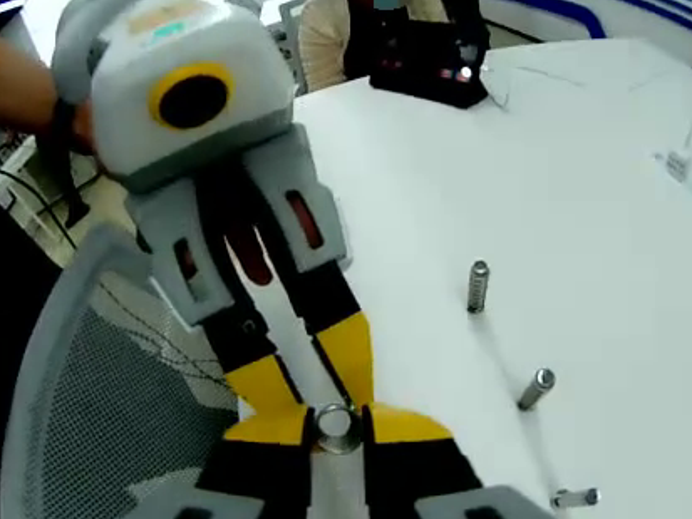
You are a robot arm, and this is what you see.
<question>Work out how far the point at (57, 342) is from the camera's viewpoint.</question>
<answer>Depth: 7.9 inches.</answer>
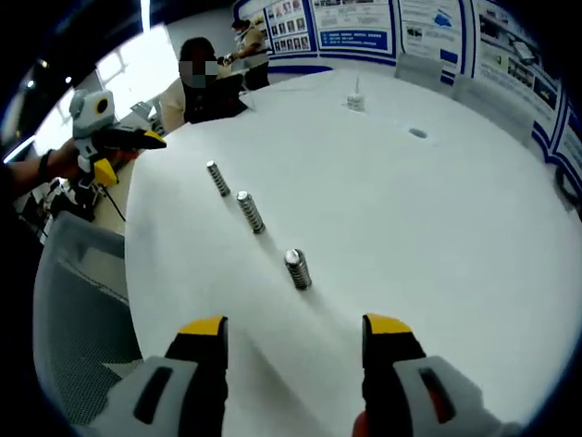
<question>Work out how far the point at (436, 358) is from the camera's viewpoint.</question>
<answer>Depth: 1.8 inches.</answer>
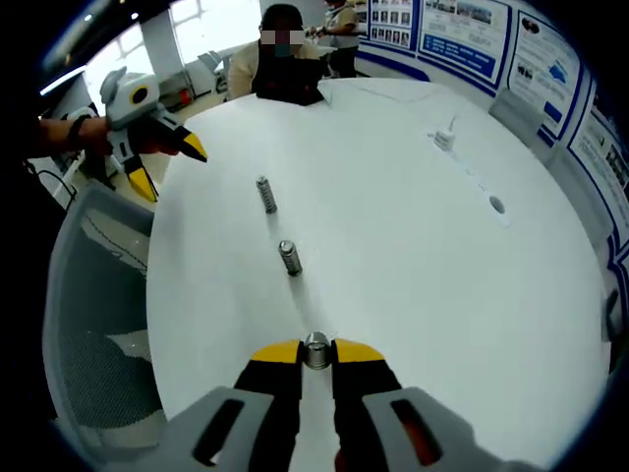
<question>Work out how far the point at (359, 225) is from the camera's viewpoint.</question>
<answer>Depth: 10.1 inches.</answer>
